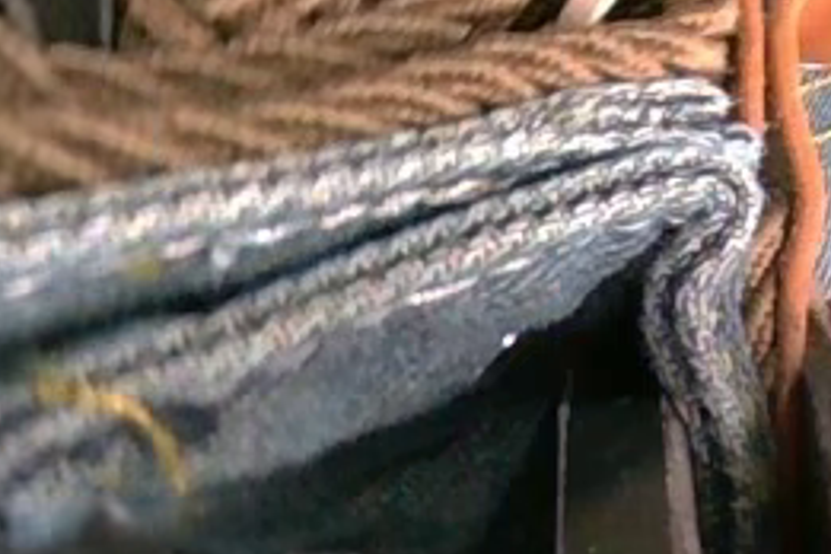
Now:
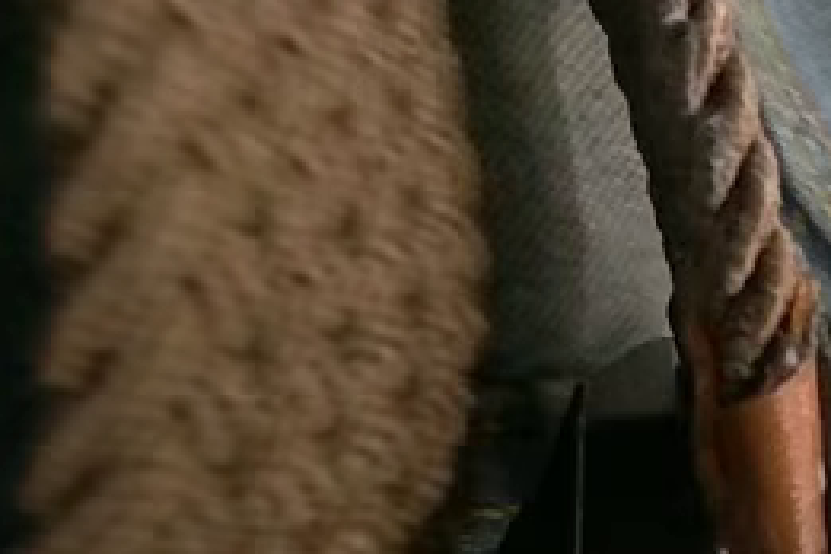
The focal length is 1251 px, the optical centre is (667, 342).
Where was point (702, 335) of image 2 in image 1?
moved
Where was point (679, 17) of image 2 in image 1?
moved
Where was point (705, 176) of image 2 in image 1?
moved
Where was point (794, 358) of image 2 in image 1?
moved
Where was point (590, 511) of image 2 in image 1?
on the gripper
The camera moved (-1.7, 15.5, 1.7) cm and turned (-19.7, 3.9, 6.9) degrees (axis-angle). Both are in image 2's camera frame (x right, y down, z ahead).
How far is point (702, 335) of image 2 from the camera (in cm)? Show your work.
Same point in image 1: it moved, so can't triangulate
Estimated depth ≈ 6.4 cm
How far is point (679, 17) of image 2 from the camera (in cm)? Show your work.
Same point in image 1: it moved, so can't triangulate
Estimated depth ≈ 6.4 cm
